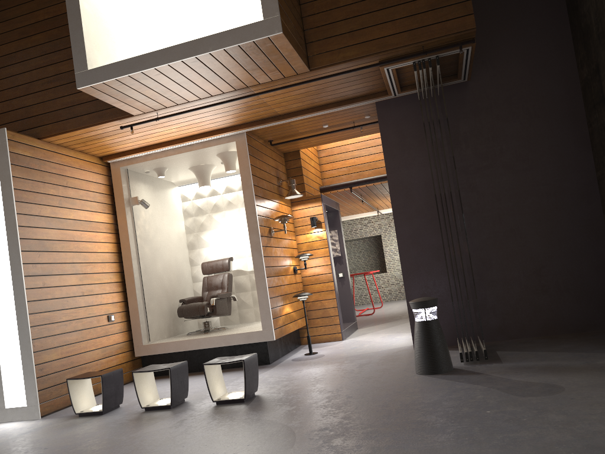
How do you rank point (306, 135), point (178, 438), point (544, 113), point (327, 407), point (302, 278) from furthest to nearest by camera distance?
point (302, 278), point (306, 135), point (544, 113), point (327, 407), point (178, 438)

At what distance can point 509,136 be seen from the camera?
6.03 meters

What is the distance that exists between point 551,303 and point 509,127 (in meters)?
2.06

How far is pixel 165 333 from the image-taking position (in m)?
7.65

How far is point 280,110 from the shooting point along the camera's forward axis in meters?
6.24

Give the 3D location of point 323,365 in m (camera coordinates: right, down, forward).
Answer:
(0.25, 1.31, 6.12)

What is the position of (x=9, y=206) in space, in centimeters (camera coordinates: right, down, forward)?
(-310, -49, 553)

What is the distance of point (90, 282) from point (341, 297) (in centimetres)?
446

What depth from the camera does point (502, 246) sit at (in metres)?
6.04

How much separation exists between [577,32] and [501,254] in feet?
8.28

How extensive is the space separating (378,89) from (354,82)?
0.46m

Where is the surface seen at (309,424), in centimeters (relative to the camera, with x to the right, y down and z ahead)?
(5, 122, 375)

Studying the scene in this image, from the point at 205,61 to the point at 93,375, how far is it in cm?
325

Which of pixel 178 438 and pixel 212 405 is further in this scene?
pixel 212 405

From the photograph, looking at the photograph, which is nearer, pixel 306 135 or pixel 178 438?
pixel 178 438

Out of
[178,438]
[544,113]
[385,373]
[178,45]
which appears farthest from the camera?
[544,113]

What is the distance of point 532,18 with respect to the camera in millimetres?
5979

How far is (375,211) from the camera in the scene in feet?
46.4

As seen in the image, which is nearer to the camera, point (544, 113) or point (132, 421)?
point (132, 421)

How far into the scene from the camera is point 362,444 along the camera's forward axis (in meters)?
3.13

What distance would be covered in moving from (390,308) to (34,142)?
9.07 m

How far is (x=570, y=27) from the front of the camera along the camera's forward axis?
587 centimetres

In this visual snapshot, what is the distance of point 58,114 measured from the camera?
5.97 metres
